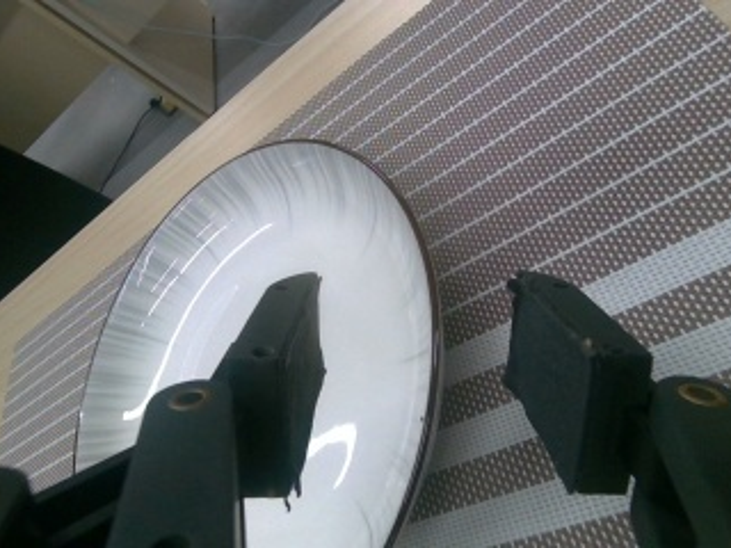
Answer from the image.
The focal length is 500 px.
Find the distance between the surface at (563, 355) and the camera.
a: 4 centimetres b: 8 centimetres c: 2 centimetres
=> b
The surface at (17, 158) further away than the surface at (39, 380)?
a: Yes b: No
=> a
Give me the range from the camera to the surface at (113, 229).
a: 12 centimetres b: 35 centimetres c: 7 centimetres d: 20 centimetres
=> b
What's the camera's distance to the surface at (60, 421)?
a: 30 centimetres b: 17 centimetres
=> a
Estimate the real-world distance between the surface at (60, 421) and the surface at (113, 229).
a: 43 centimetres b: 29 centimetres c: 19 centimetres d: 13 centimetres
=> d
